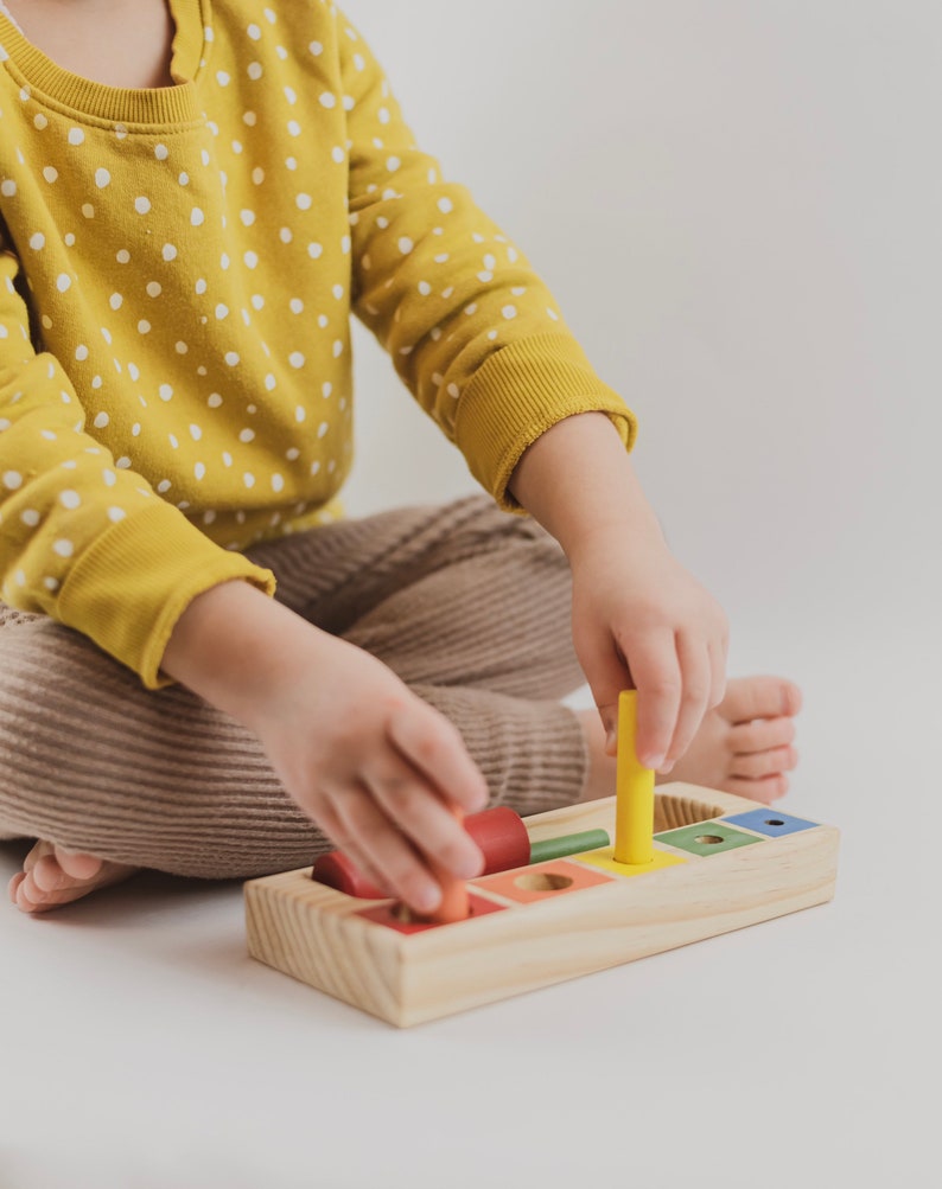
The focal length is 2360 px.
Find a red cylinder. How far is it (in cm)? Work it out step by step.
Pixel: (479, 826)
Edges: (313, 879), (527, 833)
Apparent span = √((527 − 313)² + (879 − 833)²) = 219 px
Real span ≈ 8.7 cm
Depth = focal length × real span / apparent span = 2360 × 8.7 / 219 = 93.8 cm
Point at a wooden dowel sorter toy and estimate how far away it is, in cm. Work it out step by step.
Pixel: (549, 907)
Edges: (260, 959), (835, 845)
Apparent span = √((835 − 260)² + (959 − 845)²) = 586 px
Real span ≈ 22.1 cm
Depth = focal length × real span / apparent span = 2360 × 22.1 / 586 = 89.0 cm
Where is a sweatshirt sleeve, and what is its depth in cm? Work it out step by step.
Pixel: (453, 293)
Edges: (339, 18), (514, 506)
Apparent span = √((514 − 339)² + (506 − 18)²) = 518 px
Real span ≈ 24.5 cm
Depth = focal length × real span / apparent span = 2360 × 24.5 / 518 = 111.6 cm
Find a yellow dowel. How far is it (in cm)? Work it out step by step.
Pixel: (631, 791)
Edges: (627, 690), (636, 864)
Apparent span = √((636 − 627)² + (864 − 690)²) = 174 px
Real span ≈ 6.8 cm
Depth = focal length × real span / apparent span = 2360 × 6.8 / 174 = 92.2 cm
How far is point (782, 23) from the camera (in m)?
1.478
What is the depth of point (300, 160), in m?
1.114
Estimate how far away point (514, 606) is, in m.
1.160
